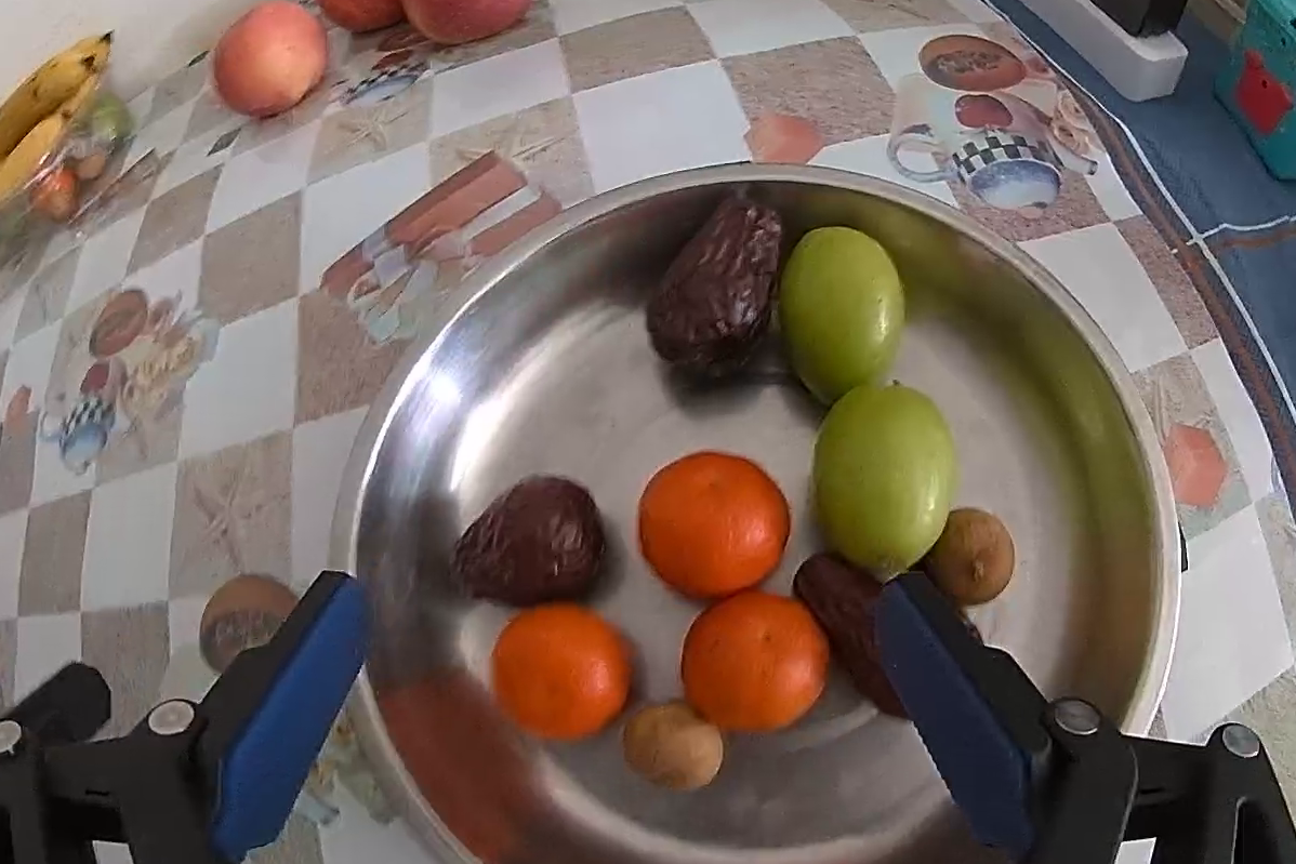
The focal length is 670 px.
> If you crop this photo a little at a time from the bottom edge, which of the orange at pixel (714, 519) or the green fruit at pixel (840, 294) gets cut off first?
The orange
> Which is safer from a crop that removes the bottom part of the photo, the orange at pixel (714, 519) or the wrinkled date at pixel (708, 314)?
The wrinkled date
